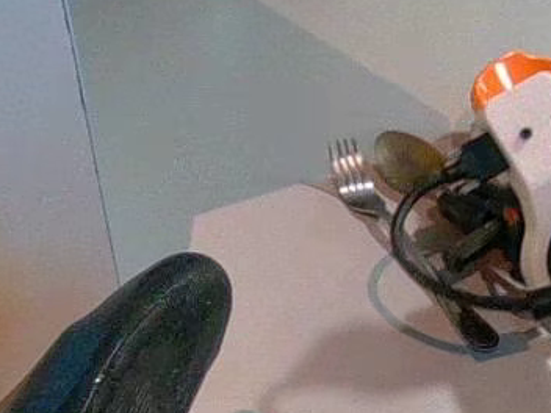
the spot at pixel [35, 308] vs the spot at pixel [370, 196] farther:
The spot at pixel [370, 196]
estimated 3D distance, the spot at pixel [35, 308] to the spot at pixel [450, 387]:
20.0 centimetres
direct distance the spot at pixel [293, 276]–the spot at pixel [520, 169]:
13.9 centimetres
est. distance the spot at pixel [371, 384] to the spot at pixel [442, 243]:
11.9 centimetres
lens-to-spot at pixel [371, 384] distance:
29.8 centimetres
